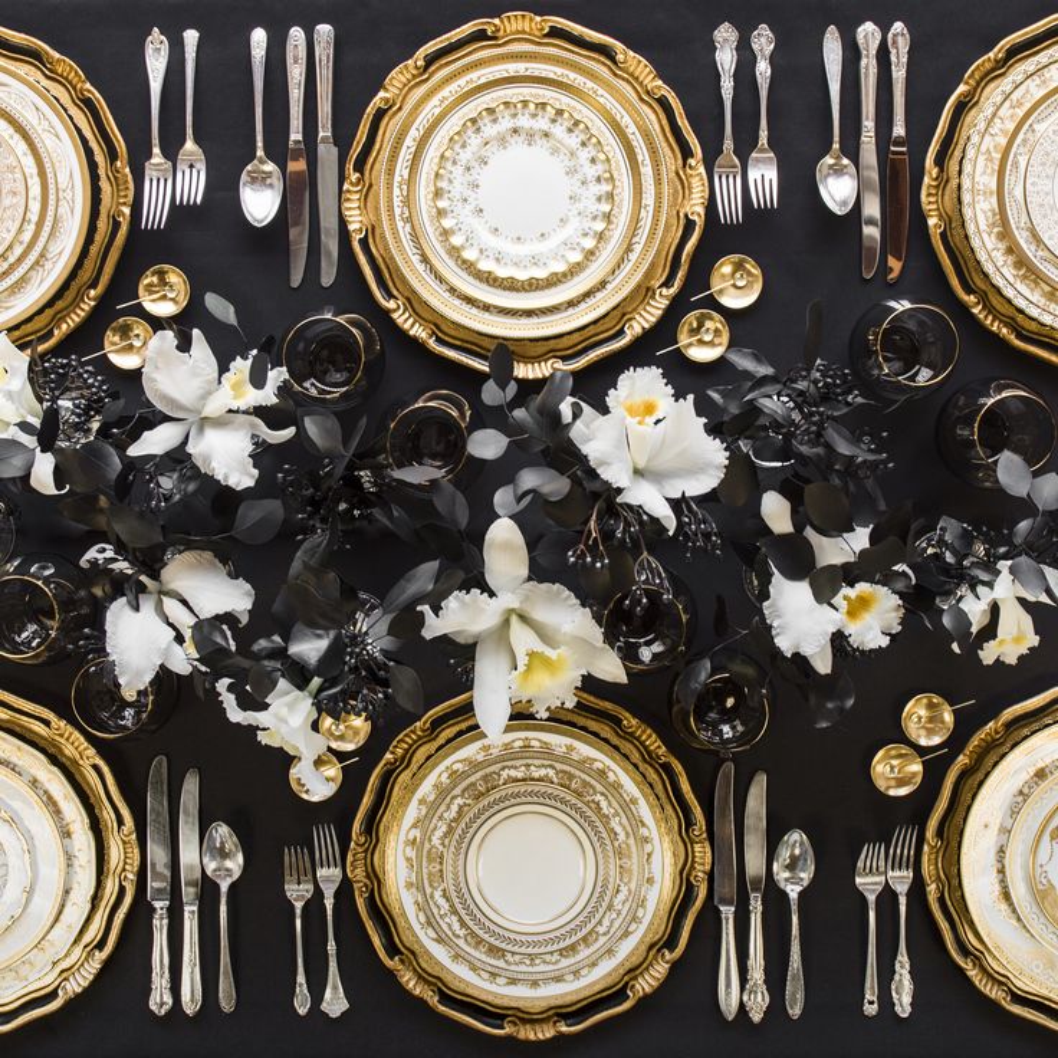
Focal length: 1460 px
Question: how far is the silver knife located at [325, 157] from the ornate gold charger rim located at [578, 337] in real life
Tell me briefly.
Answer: 29 centimetres or so.

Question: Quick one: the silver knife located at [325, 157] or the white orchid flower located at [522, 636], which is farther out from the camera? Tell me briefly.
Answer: The silver knife, it's more distant.

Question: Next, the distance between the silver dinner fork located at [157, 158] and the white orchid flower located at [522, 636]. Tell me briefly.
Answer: ~60 centimetres

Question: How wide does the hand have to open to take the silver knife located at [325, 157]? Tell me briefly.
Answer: Around 2 centimetres, I'd say.

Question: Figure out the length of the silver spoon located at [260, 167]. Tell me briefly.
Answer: Best guess, 19 centimetres.

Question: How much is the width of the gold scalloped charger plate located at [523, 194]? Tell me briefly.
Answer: My estimate is 34 centimetres.

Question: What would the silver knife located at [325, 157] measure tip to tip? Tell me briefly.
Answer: Roughly 24 centimetres.

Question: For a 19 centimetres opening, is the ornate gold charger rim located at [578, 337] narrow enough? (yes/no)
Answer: no

